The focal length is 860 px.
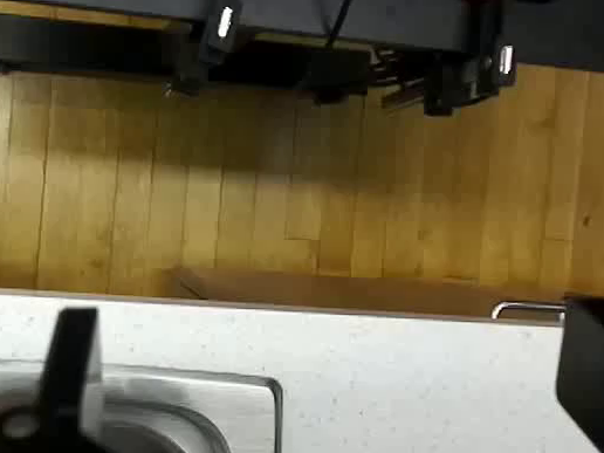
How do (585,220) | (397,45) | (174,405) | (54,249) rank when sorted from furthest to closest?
(585,220)
(54,249)
(397,45)
(174,405)

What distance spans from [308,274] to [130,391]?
95.0cm

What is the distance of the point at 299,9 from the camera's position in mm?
634

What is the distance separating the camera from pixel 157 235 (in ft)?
4.599

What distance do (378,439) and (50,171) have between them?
35.99 inches

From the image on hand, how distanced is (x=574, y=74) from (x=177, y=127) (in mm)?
728

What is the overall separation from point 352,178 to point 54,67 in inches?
21.47

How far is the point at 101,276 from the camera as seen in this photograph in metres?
1.373

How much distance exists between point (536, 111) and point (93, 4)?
116.8 cm

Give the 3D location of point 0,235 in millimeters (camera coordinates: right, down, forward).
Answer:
(-483, 15, 1323)

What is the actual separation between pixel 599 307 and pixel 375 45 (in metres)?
0.520

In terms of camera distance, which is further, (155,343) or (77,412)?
(155,343)

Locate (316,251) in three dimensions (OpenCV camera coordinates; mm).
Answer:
(21, 43, 1488)

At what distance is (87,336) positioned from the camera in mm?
139

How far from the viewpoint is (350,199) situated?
1507 millimetres

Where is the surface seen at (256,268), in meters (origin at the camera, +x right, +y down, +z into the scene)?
(-0.078, 0.072, 1.454)

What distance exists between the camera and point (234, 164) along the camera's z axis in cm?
144.3

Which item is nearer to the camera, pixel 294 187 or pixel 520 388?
pixel 520 388

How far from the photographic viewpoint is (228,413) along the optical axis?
0.552 metres

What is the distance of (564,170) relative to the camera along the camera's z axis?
163.5 cm

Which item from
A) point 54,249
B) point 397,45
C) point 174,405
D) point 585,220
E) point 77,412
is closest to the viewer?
point 77,412

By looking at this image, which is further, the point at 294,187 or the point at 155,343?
the point at 294,187

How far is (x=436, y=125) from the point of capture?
1556mm
